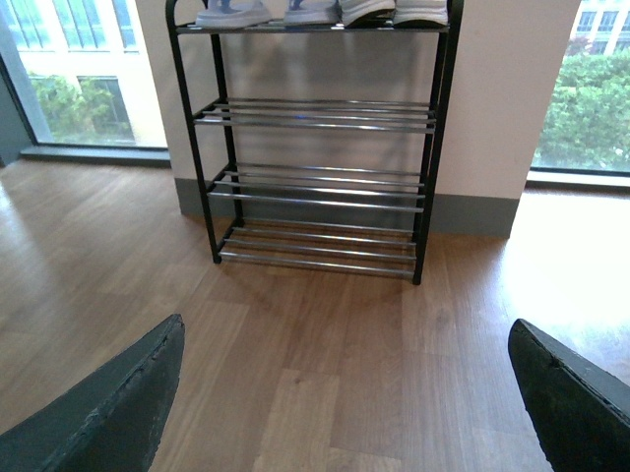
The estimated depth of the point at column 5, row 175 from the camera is 149.3 cm.
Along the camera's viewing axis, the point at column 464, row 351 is 75.7 cm out.
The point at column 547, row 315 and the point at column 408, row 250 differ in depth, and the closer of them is the point at column 547, row 315.
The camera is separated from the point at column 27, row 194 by 136.8 cm.
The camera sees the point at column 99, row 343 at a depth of 81.0 cm.
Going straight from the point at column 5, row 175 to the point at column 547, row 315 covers 185.9 cm.
